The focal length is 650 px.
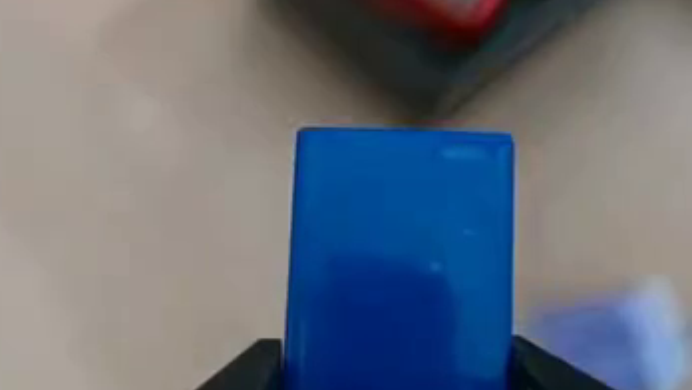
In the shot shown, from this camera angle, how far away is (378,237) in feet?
0.320

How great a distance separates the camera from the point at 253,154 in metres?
0.205

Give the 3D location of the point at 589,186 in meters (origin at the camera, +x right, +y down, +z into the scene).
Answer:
(0.077, -0.002, 0.208)

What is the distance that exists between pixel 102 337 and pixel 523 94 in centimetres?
15.5

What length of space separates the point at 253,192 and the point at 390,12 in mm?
81

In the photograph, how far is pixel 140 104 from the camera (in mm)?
211

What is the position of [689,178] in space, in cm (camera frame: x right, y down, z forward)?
(11.0, -0.5, 21.2)

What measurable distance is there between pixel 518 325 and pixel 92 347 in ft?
0.392

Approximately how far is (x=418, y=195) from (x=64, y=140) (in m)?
0.145

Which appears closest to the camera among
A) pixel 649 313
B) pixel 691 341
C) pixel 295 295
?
pixel 295 295

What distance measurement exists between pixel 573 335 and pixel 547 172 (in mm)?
70

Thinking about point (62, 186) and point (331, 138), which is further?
point (62, 186)

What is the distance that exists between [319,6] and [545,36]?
8.6cm

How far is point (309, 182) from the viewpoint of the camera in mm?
101

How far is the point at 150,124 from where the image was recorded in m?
0.208

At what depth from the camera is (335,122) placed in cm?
21.3

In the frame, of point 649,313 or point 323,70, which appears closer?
point 649,313

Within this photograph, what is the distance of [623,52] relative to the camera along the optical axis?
23.5cm

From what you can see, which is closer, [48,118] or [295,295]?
[295,295]

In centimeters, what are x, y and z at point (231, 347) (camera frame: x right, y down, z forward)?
(-3.2, 4.2, 17.5)

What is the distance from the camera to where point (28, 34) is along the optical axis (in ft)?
0.729

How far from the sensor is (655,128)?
0.724 ft

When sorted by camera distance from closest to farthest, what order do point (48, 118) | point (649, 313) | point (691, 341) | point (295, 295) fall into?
1. point (295, 295)
2. point (649, 313)
3. point (691, 341)
4. point (48, 118)
